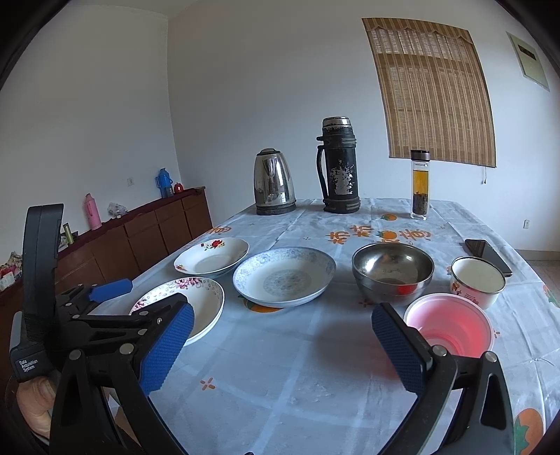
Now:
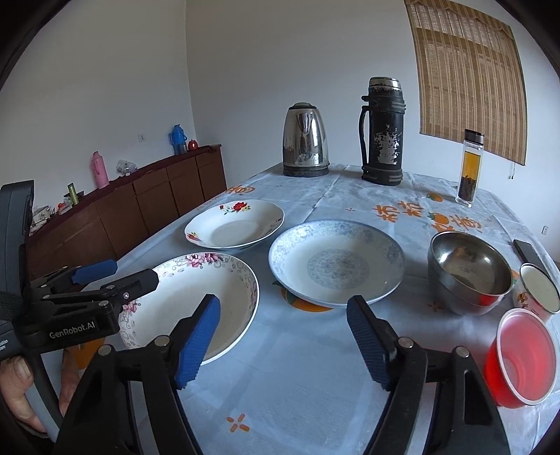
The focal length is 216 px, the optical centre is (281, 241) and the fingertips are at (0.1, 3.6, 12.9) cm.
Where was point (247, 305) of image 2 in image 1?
[217, 309]
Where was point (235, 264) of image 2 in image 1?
[210, 284]
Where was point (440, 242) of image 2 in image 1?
[365, 253]
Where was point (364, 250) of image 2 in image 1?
[310, 267]
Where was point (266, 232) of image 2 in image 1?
[235, 261]
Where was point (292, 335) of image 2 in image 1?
[249, 327]
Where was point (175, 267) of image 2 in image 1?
[167, 288]
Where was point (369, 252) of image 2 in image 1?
[313, 269]
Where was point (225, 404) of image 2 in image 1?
[200, 373]
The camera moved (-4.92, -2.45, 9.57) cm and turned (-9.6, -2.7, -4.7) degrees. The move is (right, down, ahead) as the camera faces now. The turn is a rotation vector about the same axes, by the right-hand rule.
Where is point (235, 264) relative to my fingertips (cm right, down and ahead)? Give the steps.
Same point in image 1: (210, 284)
Lens distortion: small
Corrected for the turn = (210, 284) rotated by (9.6, 2.7, 4.7) degrees = (220, 242)
Disparity in y = 242 − 264 = -22 px
Pixels from centre = 242 − 241 = 1 px
Depth = (focal length × move down − pixels from centre × move ahead) / disparity = (216 × (-2.45) − 1 × 9.57) / (-22) = (-529.2 − 9.57) / (-22) = -538.77 / (-22) = 24.5 cm
Right of the camera = (x − centre x) × depth / focal length = (235 − 281) × 24.5 / 216 = -5.2 cm
Down from the camera = (y − centre y) × depth / focal length = (264 − 241) × 24.5 / 216 = 2.6 cm
From the fingertips = (right, down, depth) − fingertips = (-5.2, 2.6, 24.5) − (0.1, 3.6, 12.9) = (-5.3, -1.0, 11.6) cm
Between the fingers? no
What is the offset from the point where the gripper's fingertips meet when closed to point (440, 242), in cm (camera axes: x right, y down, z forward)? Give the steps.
Same point in image 1: (365, 253)
Lens distortion: too large to triangulate
Estimated depth ≈ 21.7 cm
Right of the camera ≈ 19.9 cm
Down from the camera ≈ 0.1 cm
From the fingertips = (right, down, depth) − fingertips = (19.9, 0.1, 21.7) − (0.1, 3.6, 12.9) = (19.8, -3.5, 8.8) cm
Between the fingers? no
